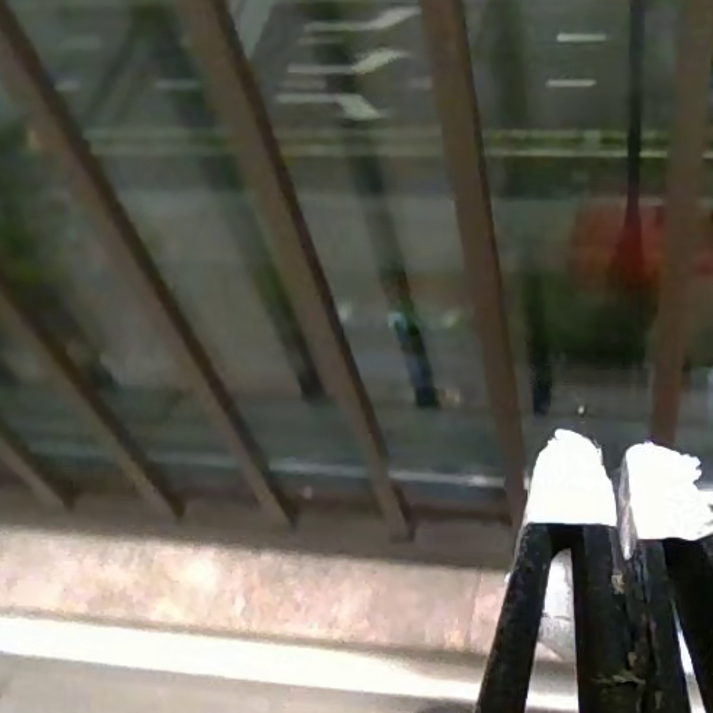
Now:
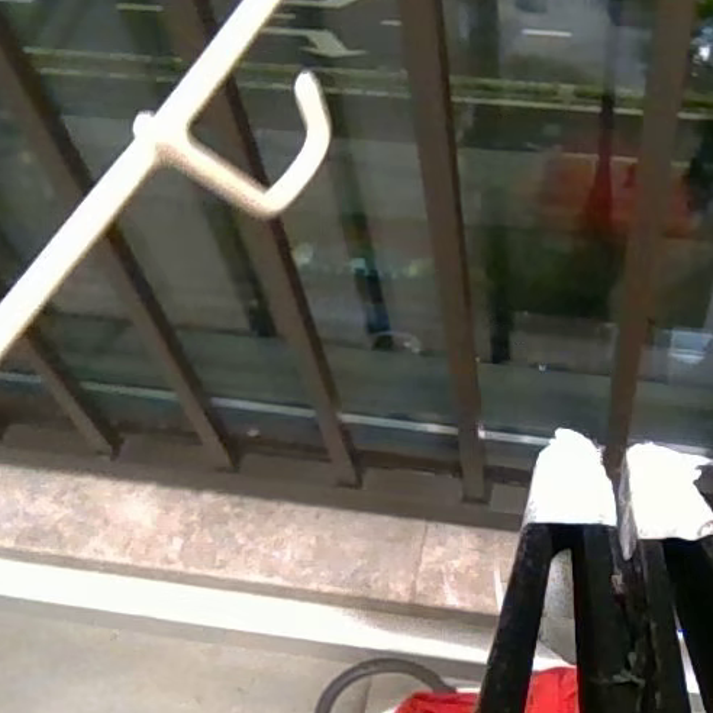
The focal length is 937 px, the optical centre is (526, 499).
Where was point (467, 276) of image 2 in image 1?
[508, 336]
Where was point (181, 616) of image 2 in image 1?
[244, 672]
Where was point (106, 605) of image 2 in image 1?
[172, 664]
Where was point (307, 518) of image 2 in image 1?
[363, 573]
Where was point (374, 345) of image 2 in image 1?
[419, 399]
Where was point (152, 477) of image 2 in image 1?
[215, 540]
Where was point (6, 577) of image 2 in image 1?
[77, 641]
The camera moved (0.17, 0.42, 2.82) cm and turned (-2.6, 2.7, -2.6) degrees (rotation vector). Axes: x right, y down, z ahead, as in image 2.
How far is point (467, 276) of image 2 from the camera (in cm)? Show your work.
Same point in image 1: (508, 336)
Lens distortion: small
Without the rotation = (508, 336) rotated by (2.6, -2.7, 2.6) degrees = (472, 290)
Parallax in y = 290 - 276 = 14 px
Pixels from centre = 290 - 499 = -209 px
Depth = (focal length * move down - pixels from centre * move ahead) / parallax = (937 * 0.42 - (-209) * 2.82) / 14 = (393.54 - (-589.38)) / 14 = 982.92 / 14 = 70.2 cm
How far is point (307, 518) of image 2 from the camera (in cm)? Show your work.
Same point in image 1: (363, 573)
Lens distortion: small
Without the rotation = (363, 573) rotated by (2.6, -2.7, 2.6) degrees = (315, 522)
Parallax in x = 315 - 307 = 8 px, too small to triangulate
Depth ~ 100.2 cm
